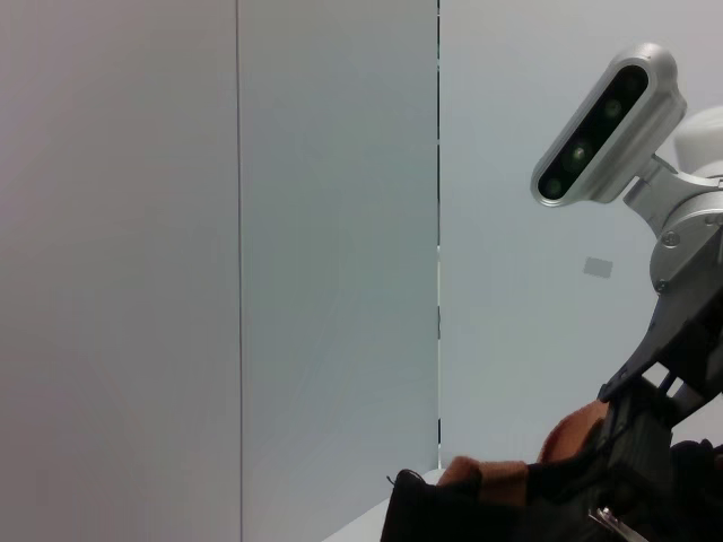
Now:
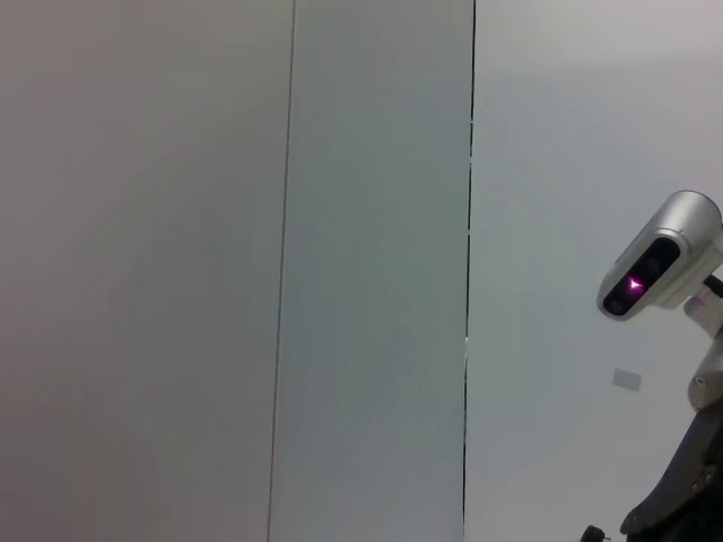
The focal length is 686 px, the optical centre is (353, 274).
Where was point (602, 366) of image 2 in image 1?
[573, 256]
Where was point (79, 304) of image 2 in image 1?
[19, 201]
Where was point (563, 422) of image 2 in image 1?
[535, 314]
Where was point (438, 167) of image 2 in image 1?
[403, 58]
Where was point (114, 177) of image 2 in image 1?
[44, 64]
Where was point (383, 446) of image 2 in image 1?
[356, 345]
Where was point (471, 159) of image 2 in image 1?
[439, 49]
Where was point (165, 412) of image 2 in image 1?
[124, 313]
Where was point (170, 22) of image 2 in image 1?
out of view
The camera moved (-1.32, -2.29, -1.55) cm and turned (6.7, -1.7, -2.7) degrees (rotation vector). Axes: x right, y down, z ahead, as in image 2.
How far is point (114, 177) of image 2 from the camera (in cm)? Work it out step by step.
In image 1: (44, 64)
Lens distortion: small
Corrected for the turn = (44, 64) rotated by (-6.7, 1.7, 2.7) degrees = (85, 138)
Parallax in y = 138 - 177 = -39 px
Pixels from centre = 138 - 274 = -136 px
Depth = (focal length * move down - pixels from centre * move ahead) / parallax = (686 * (-2.29) - (-136) * (-1.55)) / (-39) = (-1570.94 - 210.8) / (-39) = -1781.74 / (-39) = 45.7 cm
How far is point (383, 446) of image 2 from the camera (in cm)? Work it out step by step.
In image 1: (356, 345)
Lens distortion: small
Corrected for the turn = (356, 345) rotated by (-6.7, 1.7, 2.7) degrees = (371, 428)
Parallax in y = 428 - 446 = -18 px
Pixels from centre = 428 - 274 = 154 px
Depth = (focal length * move down - pixels from centre * move ahead) / parallax = (686 * (-2.29) - 154 * (-1.55)) / (-18) = (-1570.94 - (-238.7)) / (-18) = -1332.24 / (-18) = 74.0 cm
